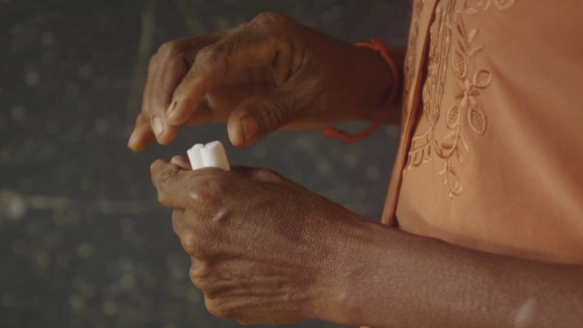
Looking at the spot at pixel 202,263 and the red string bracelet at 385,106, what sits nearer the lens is the spot at pixel 202,263.
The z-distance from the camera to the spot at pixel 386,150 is 49 centimetres.
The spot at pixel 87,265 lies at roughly 48 centimetres from the camera.
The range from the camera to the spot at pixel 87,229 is 48 centimetres.
